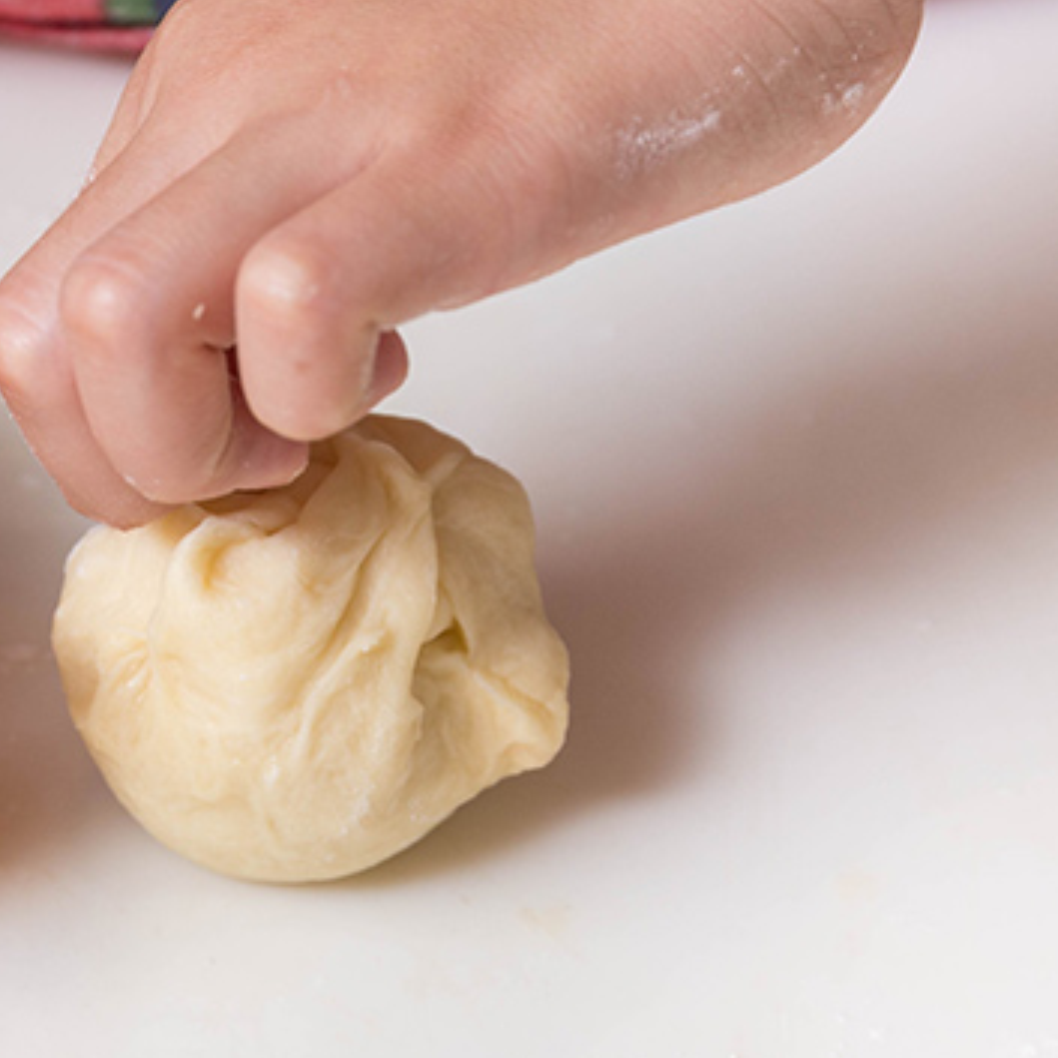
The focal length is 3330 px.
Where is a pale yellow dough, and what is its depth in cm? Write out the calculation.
Location: (316, 657)
Edge pixels: (82, 735), (531, 579)
Size in the image = sqrt((531 - 82)**2 + (735 - 579)**2) = 475 px
Real size ~ 5.7 cm
Distance from the camera = focal length * real size / size in the image = 3330 * 5.7 / 475 = 40.0 cm
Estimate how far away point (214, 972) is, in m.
0.394
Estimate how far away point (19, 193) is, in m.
0.491
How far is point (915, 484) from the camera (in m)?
0.440
